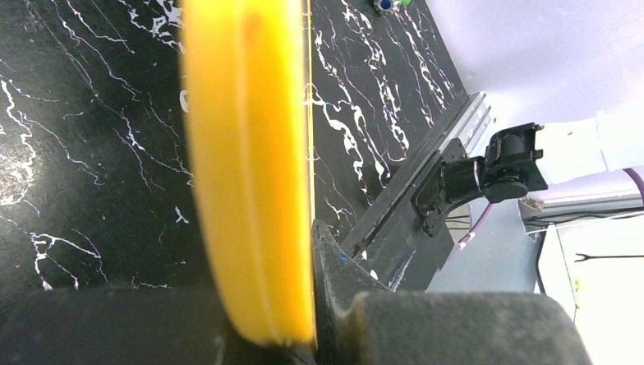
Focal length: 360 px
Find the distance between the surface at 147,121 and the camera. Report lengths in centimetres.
approximately 27.2 cm
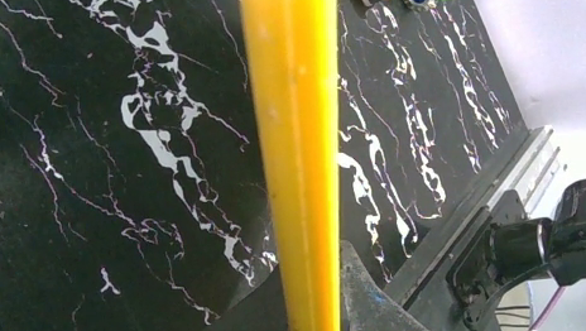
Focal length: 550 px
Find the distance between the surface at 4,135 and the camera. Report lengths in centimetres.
approximately 27.1 cm
